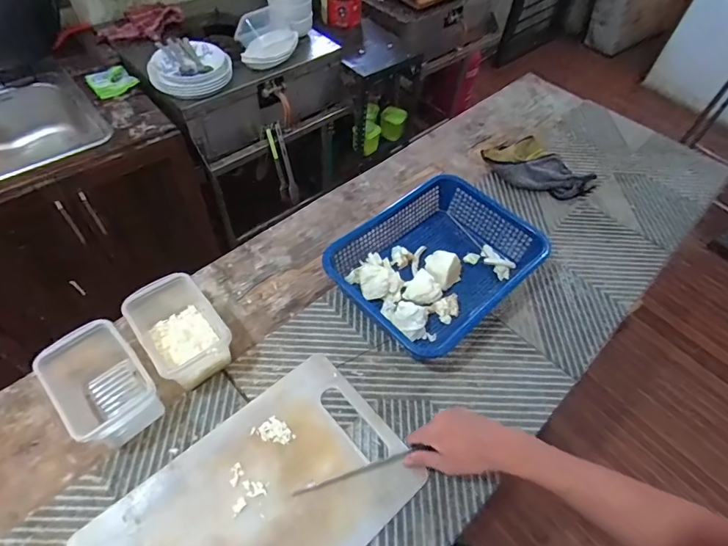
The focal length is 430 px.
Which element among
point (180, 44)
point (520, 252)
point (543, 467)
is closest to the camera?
point (543, 467)

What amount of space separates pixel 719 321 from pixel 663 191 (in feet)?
4.850

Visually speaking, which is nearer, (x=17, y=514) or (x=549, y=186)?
(x=17, y=514)

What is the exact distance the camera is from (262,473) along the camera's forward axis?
57.5cm

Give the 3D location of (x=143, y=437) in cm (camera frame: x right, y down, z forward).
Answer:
(-31.1, 23.1, 60.0)

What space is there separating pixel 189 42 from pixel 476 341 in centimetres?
116.1

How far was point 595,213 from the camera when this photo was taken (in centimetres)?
91.3

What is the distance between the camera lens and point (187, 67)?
3.952ft

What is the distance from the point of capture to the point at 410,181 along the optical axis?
949 mm

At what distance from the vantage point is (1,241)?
107.4 centimetres

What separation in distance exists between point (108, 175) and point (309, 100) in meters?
0.628

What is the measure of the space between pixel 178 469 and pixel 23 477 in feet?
0.686

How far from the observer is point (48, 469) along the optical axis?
0.581 m

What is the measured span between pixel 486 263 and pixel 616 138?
586mm

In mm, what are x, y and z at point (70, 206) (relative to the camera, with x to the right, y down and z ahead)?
(-751, -170, 1087)

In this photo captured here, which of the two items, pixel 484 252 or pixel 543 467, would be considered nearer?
pixel 543 467

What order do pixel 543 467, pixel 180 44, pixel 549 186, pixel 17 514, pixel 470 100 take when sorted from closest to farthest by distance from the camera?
pixel 543 467 → pixel 17 514 → pixel 549 186 → pixel 180 44 → pixel 470 100

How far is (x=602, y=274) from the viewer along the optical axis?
819 mm

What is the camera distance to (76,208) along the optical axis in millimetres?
1099

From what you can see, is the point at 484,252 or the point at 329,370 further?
the point at 484,252

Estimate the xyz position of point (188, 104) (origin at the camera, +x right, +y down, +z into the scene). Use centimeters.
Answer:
(-48.8, -46.8, 118.2)

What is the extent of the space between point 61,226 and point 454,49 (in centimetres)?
148.8

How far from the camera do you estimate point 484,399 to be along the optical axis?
2.181 feet
